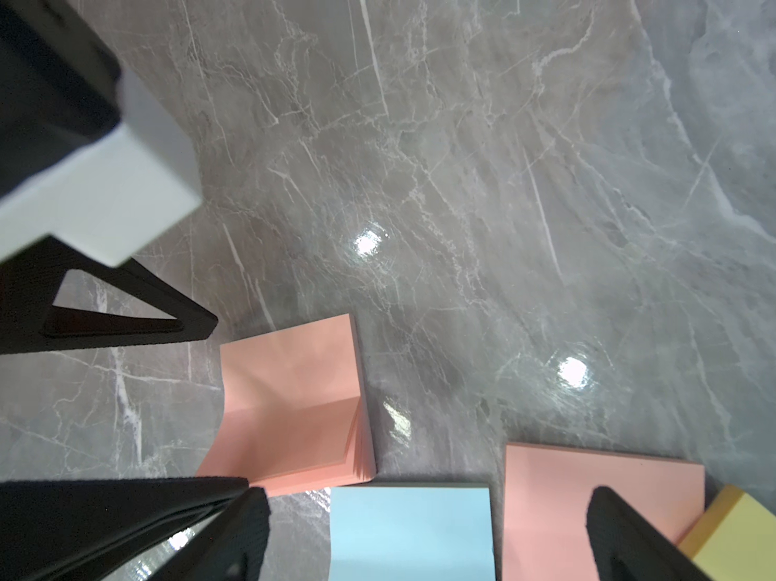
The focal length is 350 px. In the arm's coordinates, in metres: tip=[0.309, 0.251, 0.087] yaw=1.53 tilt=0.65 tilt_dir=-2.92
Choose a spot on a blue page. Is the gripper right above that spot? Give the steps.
Blue page: at (413, 557)
Where the gripper would land: (461, 445)
Gap right in the image ≈ -0.021 m
Gap up in the image ≈ -0.045 m
Image right, in the arm's axes = (cos(yaw), sin(yaw)) = (cos(1.53), sin(1.53)) = (0.041, 0.999)
Image up, in the arm's axes = (-sin(yaw), cos(yaw)) = (-0.999, 0.041)
Move = gap right × image right + gap up × image up = -0.021 × (0.041, 0.999) + (-0.045) × (-0.999, 0.041) = (0.044, -0.023) m
New position = tip + move = (0.309, 0.251) + (0.044, -0.023) = (0.353, 0.228) m
Length of the move = √(0.044² + (-0.023)²) = 0.050 m
Lined up (within 0.02 m)? 0.050 ≥ 0.02, so no
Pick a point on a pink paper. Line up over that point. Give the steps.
Pink paper: at (294, 442)
Where the gripper would land: (461, 445)
Gap right in the image ≈ -0.073 m
Gap up in the image ≈ 0.003 m
Image right, in the arm's axes = (cos(yaw), sin(yaw)) = (cos(1.53), sin(1.53)) = (0.041, 0.999)
Image up, in the arm's axes = (-sin(yaw), cos(yaw)) = (-0.999, 0.041)
Move = gap right × image right + gap up × image up = -0.073 × (0.041, 0.999) + 0.003 × (-0.999, 0.041) = (-0.006, -0.073) m
New position = tip + move = (0.309, 0.251) + (-0.006, -0.073) = (0.303, 0.178) m
Length of the move = √((-0.006)² + (-0.073)²) = 0.073 m
Lined up already (within 0.02 m)? 0.073 ≥ 0.02, so no
